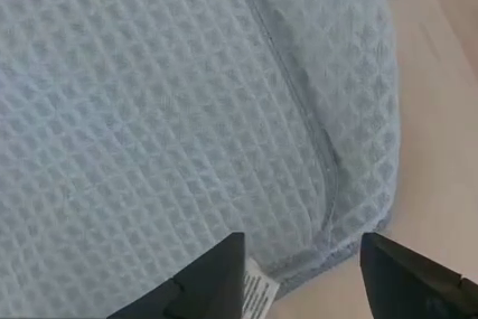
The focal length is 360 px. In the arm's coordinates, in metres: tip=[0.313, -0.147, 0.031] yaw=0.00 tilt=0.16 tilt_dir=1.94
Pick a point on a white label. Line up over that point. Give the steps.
White label: at (258, 297)
Going straight down, the gripper lands at: (300, 206)
Gap right in the image ~ -0.017 m
Gap up in the image ~ -0.041 m
Image right, in the arm's axes = (cos(yaw), sin(yaw)) = (cos(0.00), sin(0.00)) = (1.000, 0.000)
Image up, in the arm's axes = (-sin(yaw), cos(yaw)) = (0.000, 1.000)
Move = gap right * image right + gap up * image up = -0.017 * (1.000, 0.000) + (-0.041) * (0.000, 1.000) = (-0.017, -0.041) m
New position = tip + move = (0.313, -0.147) + (-0.017, -0.041) = (0.296, -0.188) m
Distance to move = sqrt((-0.017)**2 + (-0.041)**2) = 0.044 m
Lined up to begin with (within 0.02 m)? 0.044 >= 0.02, so no
